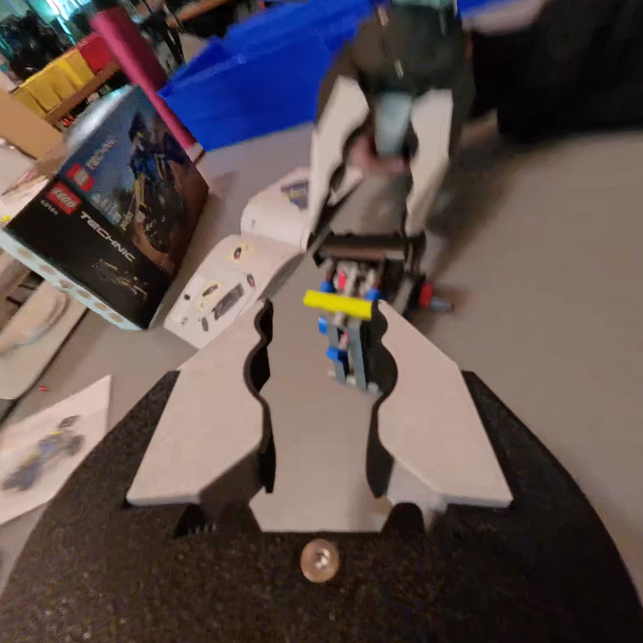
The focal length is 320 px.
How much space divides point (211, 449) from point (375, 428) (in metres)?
0.038

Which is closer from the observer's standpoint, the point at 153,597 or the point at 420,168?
the point at 153,597

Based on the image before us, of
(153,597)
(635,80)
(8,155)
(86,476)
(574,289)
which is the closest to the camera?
(153,597)

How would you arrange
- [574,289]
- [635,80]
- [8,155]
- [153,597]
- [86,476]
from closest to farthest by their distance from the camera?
[153,597] < [86,476] < [574,289] < [635,80] < [8,155]

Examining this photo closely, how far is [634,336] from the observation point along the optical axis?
17.7 cm

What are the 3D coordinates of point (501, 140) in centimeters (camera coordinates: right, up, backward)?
(17.3, 17.2, -32.0)

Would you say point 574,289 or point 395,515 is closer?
point 395,515

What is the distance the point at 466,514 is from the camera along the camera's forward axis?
5.8 centimetres

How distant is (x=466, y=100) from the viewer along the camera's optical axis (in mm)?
217

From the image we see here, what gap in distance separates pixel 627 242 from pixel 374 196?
20.6cm

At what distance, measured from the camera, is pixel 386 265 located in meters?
0.189

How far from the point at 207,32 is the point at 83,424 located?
11.996 ft

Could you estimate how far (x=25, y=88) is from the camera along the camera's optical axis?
4.670ft

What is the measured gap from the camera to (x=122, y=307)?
32.3 cm

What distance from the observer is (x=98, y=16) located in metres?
0.503

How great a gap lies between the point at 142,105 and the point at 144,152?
0.193 feet

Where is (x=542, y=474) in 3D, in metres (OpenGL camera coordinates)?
(0.045, -0.032, -0.065)

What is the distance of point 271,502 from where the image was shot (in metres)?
0.196

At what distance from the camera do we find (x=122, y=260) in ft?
1.071

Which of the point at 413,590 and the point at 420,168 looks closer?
the point at 413,590

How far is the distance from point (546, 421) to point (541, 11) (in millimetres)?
317

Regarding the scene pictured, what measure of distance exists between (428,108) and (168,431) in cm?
24.4

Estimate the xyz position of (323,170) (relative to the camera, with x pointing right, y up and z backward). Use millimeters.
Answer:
(1, 100, -222)
